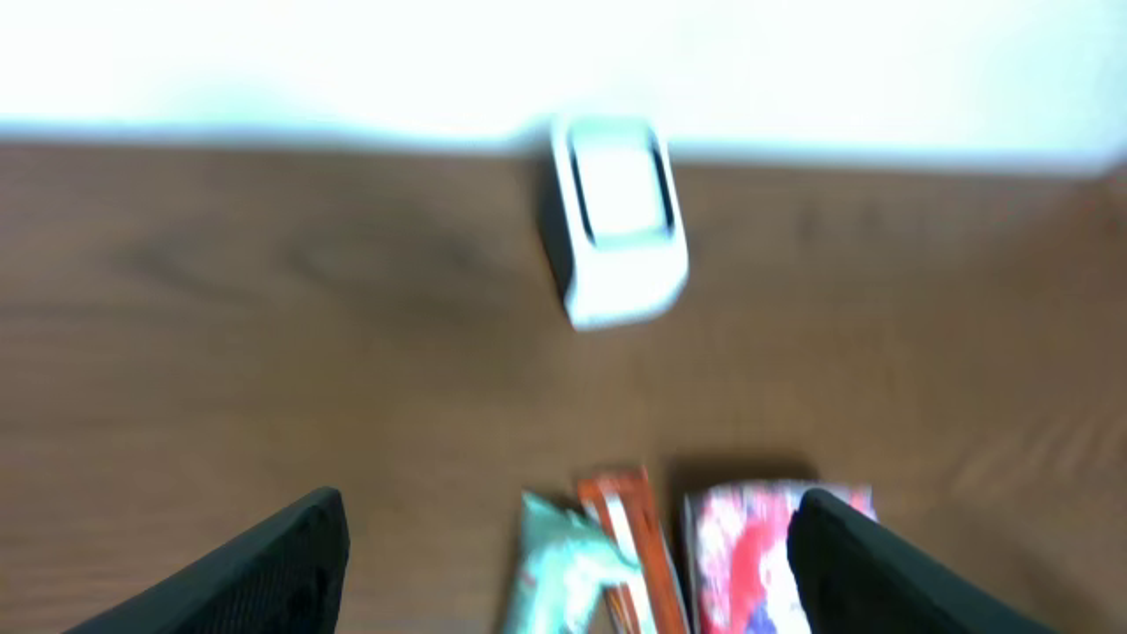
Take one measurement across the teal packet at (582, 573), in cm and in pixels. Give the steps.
True size ≈ 6.1 cm
Endpoints: (520, 564), (628, 580)
Apparent size = √((628 − 520)² + (580 − 564)²) = 109 px
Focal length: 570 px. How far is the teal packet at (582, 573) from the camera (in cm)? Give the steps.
Depth = focal length × true size / apparent size = 570 × 6.1 / 109 = 31.9 cm
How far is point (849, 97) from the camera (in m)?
0.504
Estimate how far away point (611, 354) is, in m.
0.433
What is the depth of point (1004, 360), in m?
0.560
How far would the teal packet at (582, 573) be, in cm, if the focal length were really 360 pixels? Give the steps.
Depth = focal length × true size / apparent size = 360 × 6.1 / 109 = 20.1 cm
